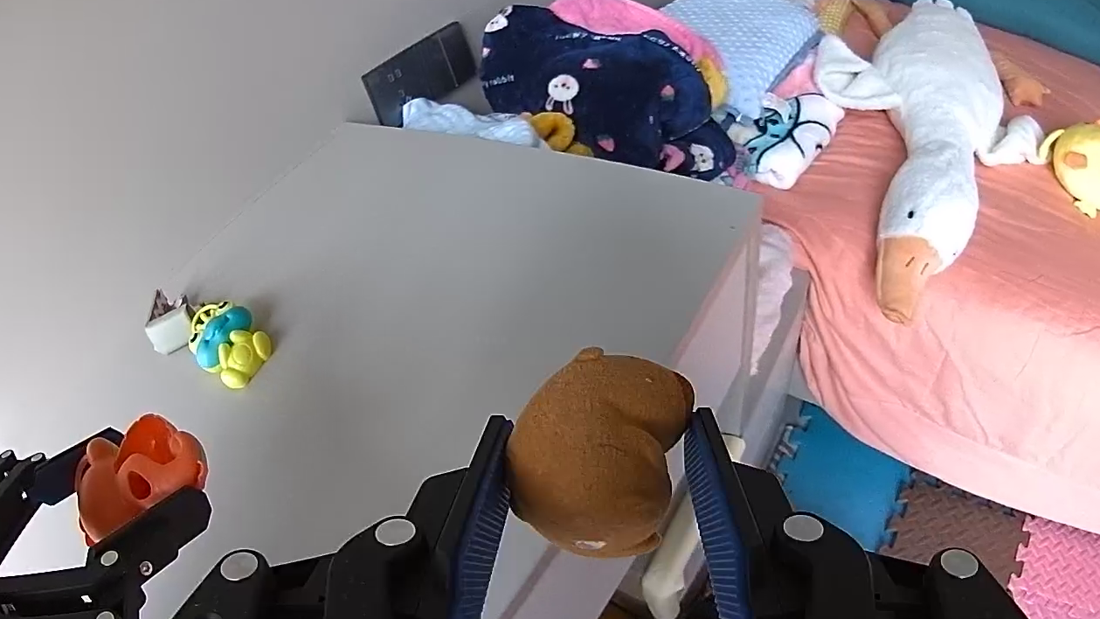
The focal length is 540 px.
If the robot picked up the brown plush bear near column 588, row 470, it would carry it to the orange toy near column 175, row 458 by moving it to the left in the frame.
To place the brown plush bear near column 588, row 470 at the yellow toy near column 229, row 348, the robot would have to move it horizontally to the left in the image.
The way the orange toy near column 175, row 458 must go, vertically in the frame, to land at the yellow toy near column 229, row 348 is up.
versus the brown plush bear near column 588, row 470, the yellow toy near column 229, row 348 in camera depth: farther
